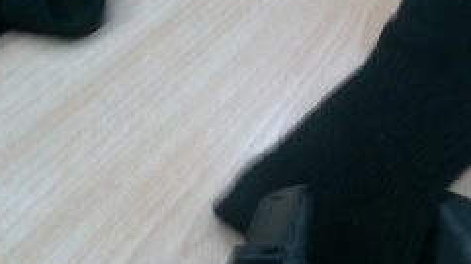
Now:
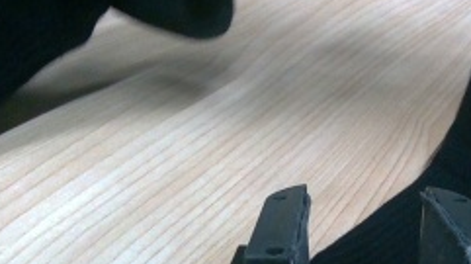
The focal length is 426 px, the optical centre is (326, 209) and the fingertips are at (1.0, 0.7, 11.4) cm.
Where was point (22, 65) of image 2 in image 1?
out of view
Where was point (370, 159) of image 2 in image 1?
[290, 56]
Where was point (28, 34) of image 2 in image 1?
out of view
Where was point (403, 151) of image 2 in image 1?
[332, 42]
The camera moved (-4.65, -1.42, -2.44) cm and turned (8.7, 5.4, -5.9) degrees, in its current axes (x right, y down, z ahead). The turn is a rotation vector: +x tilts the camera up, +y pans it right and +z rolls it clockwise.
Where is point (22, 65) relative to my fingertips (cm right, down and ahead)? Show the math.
Same point in image 1: out of view, so can't triangulate
Depth ≈ 17.9 cm
Right of the camera = (x - centre x) · depth / focal length = (22 - 326) · 17.9 / 426 = -12.8 cm
Down from the camera = (y - centre y) · depth / focal length = (65 - 209) · 17.9 / 426 = -6.1 cm
Offset = (right, down, depth) - fingertips = (-12.8, -6.1, 17.9) - (1.0, 0.7, 11.4) = (-13.8, -6.8, 6.5) cm
Between the fingers? no
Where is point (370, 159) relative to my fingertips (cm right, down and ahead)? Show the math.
Same point in image 1: (290, 56)
Lens distortion: small
Corrected for the turn = (290, 56) rotated by (-8.7, -5.4, 5.9) degrees = (264, 120)
Shift in x = 264 - 370 = -106 px
Pixels from centre = 264 - 326 = -62 px
Depth = (focal length · move right - pixels from centre · move ahead) / shift = (426 · (-4.65) - (-62) · (-2.44)) / (-106) = (-1980.9 - 151.28) / (-106) = -2132.18 / (-106) = 20.1 cm
Right of the camera = (x - centre x) · depth / focal length = (370 - 326) · 20.1 / 426 = 2.1 cm
Down from the camera = (y - centre y) · depth / focal length = (159 - 209) · 20.1 / 426 = -2.4 cm
Offset = (right, down, depth) - fingertips = (2.1, -2.4, 20.1) - (1.0, 0.7, 11.4) = (1.1, -3.1, 8.7) cm
Between the fingers? no
